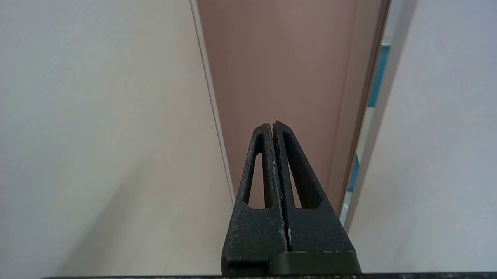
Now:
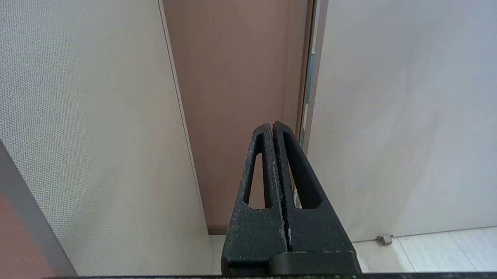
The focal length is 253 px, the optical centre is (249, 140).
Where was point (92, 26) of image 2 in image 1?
[125, 142]
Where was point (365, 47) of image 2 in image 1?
[445, 89]
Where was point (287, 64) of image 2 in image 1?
[343, 98]
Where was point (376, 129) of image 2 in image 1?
[449, 175]
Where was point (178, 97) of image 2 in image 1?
[221, 140]
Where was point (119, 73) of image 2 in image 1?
[157, 170]
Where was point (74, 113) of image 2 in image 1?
[107, 259]
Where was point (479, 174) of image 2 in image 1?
out of view
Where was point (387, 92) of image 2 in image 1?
[469, 137]
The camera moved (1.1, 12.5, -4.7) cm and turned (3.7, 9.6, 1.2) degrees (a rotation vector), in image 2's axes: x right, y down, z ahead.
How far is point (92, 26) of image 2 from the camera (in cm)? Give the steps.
Same point in image 1: (125, 142)
Lens distortion: small
Without the rotation = (125, 142) rotated by (-3.7, -9.6, -1.2) degrees = (67, 163)
Parallax in y = 163 - 26 = 137 px
Pixels from centre = 163 - 140 = 23 px
Depth = (focal length * move down - pixels from centre * move ahead) / parallax = (253 * 12.5 - 23 * (-4.7)) / 137 = (3162.5 - (-108.1)) / 137 = 3270.6 / 137 = 23.9 cm
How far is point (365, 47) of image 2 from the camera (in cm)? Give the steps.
Same point in image 1: (445, 89)
Lens distortion: small
Without the rotation = (445, 89) rotated by (-3.7, -9.6, -1.2) degrees = (382, 107)
Parallax in y = 107 - 47 = 60 px
Pixels from centre = 107 - 140 = -33 px
Depth = (focal length * move down - pixels from centre * move ahead) / parallax = (253 * 12.5 - (-33) * (-4.7)) / 60 = (3162.5 - 155.1) / 60 = 3007.4 / 60 = 50.1 cm
